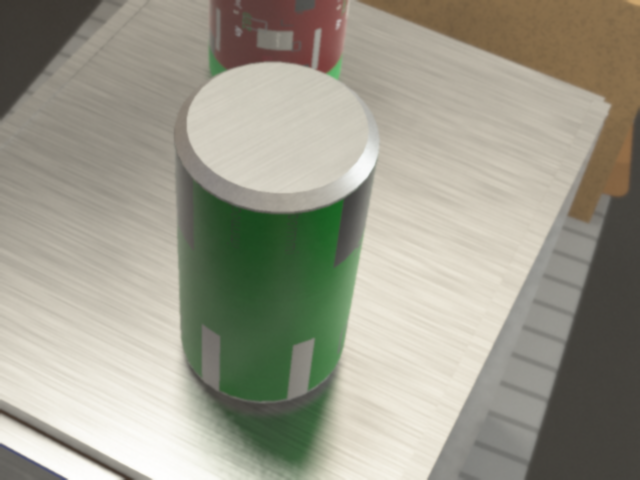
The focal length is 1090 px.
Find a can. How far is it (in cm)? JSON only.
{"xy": [270, 226], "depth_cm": 33.6}
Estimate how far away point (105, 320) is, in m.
0.442
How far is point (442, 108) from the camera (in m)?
0.535
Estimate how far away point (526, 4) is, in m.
0.782
